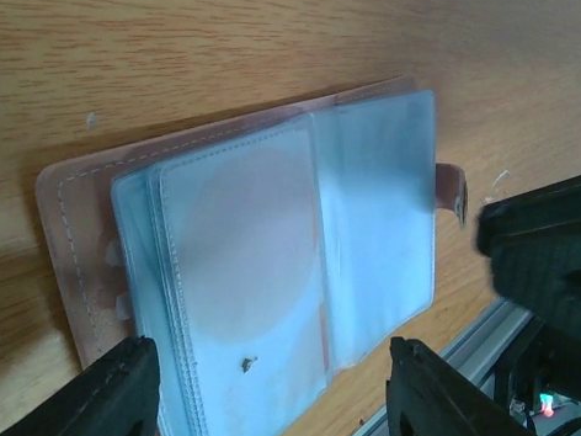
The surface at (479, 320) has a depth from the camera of 32 cm.
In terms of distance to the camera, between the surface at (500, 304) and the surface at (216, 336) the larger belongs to the surface at (500, 304).
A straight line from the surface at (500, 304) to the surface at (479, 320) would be 5 cm long.
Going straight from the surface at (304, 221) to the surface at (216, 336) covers 4 cm.
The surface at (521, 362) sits 36 cm from the camera.
